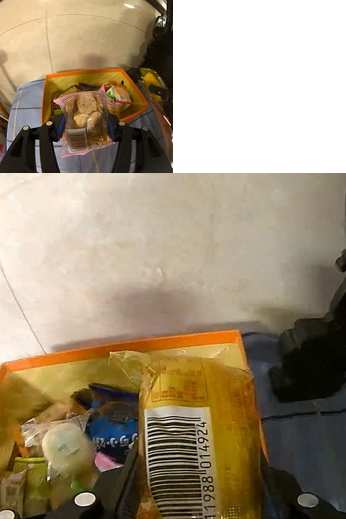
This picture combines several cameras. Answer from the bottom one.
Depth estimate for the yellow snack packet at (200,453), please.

9.9 centimeters

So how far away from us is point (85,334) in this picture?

40.6 centimeters

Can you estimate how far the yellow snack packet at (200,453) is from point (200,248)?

26.2 centimeters

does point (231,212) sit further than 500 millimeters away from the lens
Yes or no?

No

